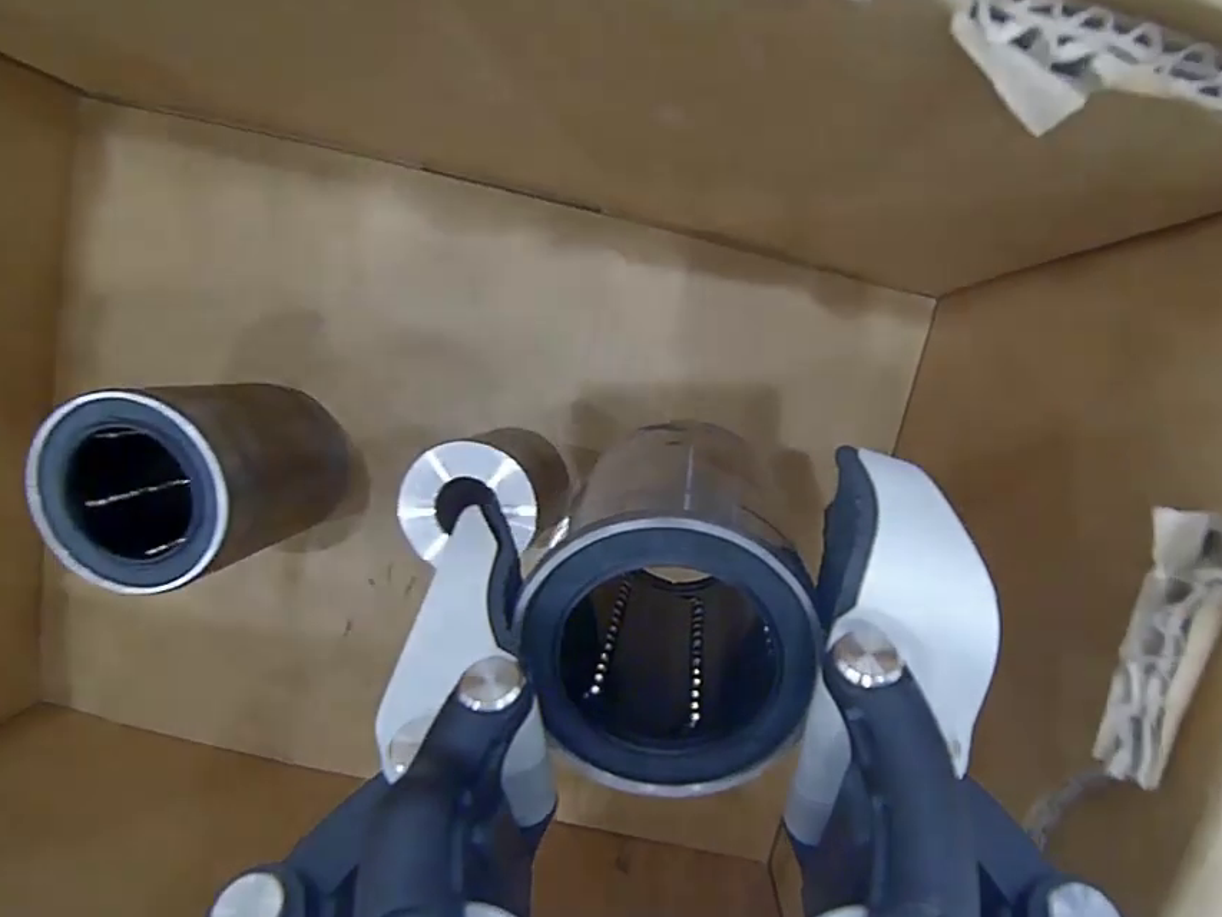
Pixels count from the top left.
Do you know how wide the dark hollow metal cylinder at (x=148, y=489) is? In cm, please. 4.9
